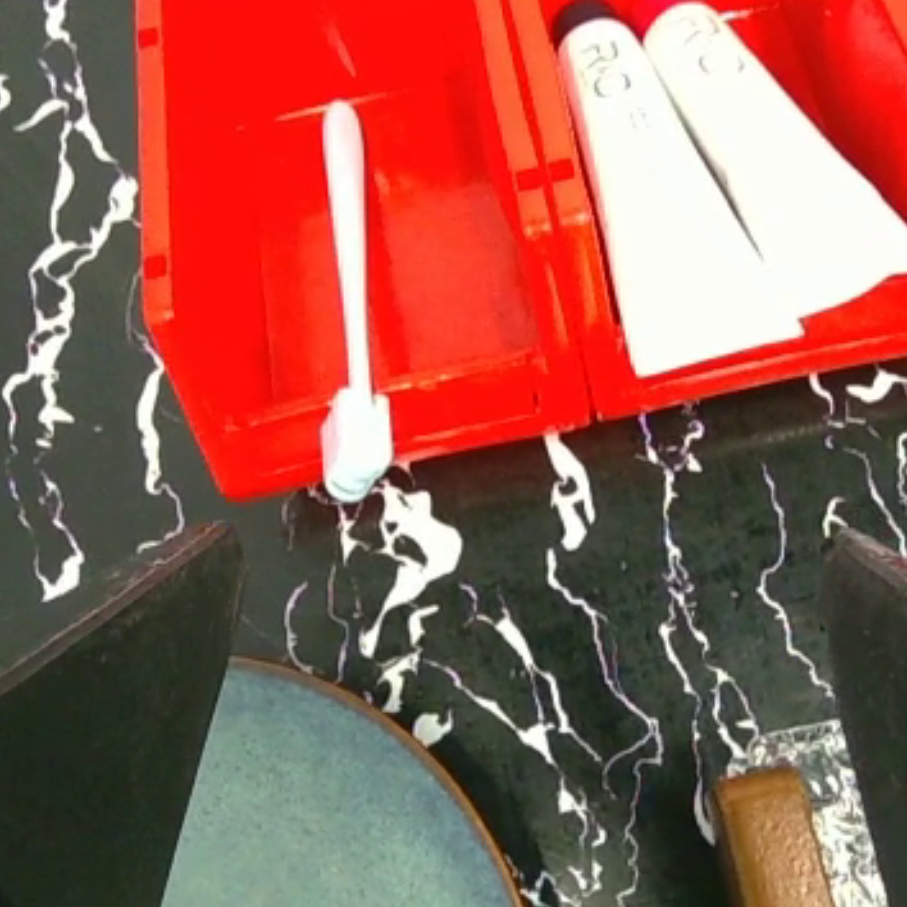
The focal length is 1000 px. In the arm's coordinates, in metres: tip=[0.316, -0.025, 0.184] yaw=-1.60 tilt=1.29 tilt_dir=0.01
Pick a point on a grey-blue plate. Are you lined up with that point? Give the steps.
Grey-blue plate: at (342, 895)
Spot straight below the gripper: (598, 716)
Offset right in the image ≈ -0.074 m
Offset up in the image ≈ -0.051 m
Image right, in the arm's axes = (cos(yaw), sin(yaw)) = (cos(-1.60), sin(-1.60)) = (-0.029, -1.000)
Image up, in the arm's axes = (-sin(yaw), cos(yaw)) = (1.000, -0.029)
Move = offset right · image right + offset up · image up = -0.074 · (-0.029, -1.000) + (-0.051) · (1.000, -0.029) = (-0.049, 0.075) m
New position = tip + move = (0.316, -0.025) + (-0.049, 0.075) = (0.267, 0.050) m
Distance to move = √((-0.049)² + 0.075²) = 0.090 m
Lined up (within 0.02 m)? 0.090 ≥ 0.02, so no
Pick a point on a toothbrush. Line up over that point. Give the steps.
Toothbrush: at (359, 452)
Spot straight below the gripper: (598, 716)
Offset right in the image ≈ -0.063 m
Offset up in the image ≈ 0.065 m
Image right, in the arm's axes = (cos(yaw), sin(yaw)) = (cos(-1.60), sin(-1.60)) = (-0.029, -1.000)
Image up, in the arm's axes = (-sin(yaw), cos(yaw)) = (1.000, -0.029)
Move = offset right · image right + offset up · image up = -0.063 · (-0.029, -1.000) + 0.065 · (1.000, -0.029) = (0.067, 0.061) m
New position = tip + move = (0.316, -0.025) + (0.067, 0.061) = (0.383, 0.036) m
Distance to move = √(0.067² + 0.061²) = 0.091 m
Already lined up (within 0.02 m)? 0.091 ≥ 0.02, so no
